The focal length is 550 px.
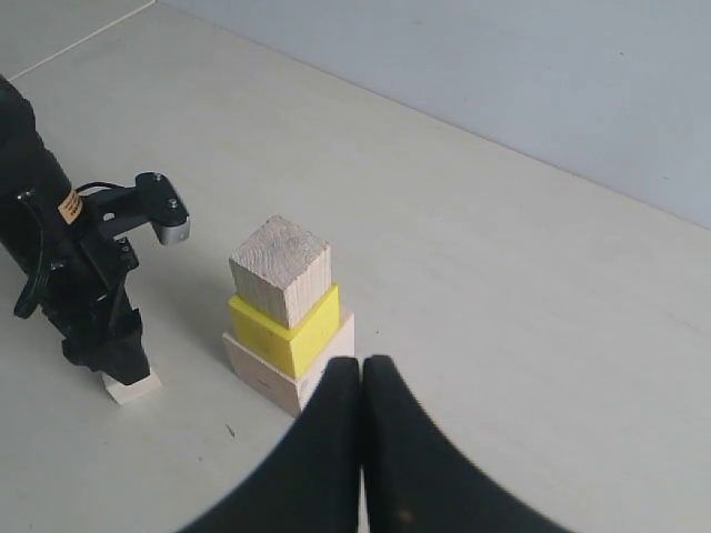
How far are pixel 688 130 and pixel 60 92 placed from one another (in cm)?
81.8

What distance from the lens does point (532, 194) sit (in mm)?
671

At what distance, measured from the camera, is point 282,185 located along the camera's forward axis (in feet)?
2.236

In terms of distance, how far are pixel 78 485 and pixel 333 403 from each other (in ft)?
1.526

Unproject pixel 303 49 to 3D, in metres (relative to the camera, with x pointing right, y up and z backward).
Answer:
(-0.077, 0.300, -0.843)

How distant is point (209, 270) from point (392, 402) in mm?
532

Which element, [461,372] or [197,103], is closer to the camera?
[461,372]

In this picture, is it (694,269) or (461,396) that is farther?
(694,269)

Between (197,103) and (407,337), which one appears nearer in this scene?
(407,337)

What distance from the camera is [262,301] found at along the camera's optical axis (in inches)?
14.99

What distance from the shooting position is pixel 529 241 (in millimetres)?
624

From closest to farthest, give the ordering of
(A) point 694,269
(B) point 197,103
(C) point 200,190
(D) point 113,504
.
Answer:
(D) point 113,504
(A) point 694,269
(C) point 200,190
(B) point 197,103

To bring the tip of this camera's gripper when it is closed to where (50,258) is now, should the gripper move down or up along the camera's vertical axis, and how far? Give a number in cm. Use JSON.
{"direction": "up", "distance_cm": 2.5}

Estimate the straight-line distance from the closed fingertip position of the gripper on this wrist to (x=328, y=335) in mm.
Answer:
327

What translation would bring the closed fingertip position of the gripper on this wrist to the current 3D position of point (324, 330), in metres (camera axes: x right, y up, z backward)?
(-0.024, -0.034, -0.313)

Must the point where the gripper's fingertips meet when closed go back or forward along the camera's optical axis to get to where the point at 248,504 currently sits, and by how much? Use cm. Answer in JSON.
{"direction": "back", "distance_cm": 5.5}

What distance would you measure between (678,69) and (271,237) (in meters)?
0.433

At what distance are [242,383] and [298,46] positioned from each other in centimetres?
54.6

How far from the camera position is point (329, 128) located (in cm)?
75.4

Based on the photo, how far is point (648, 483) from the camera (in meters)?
0.459

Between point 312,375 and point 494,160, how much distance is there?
400 millimetres

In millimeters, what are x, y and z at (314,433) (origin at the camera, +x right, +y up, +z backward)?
(-6, -29, -84)

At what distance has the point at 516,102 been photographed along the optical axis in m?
0.670

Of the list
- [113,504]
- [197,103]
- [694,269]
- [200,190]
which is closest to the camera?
[113,504]

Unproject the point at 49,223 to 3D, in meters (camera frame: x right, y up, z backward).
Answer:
(-0.193, 0.013, -0.350)

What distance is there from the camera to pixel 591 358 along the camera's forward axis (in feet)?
1.744

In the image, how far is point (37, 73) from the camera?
2.762 feet
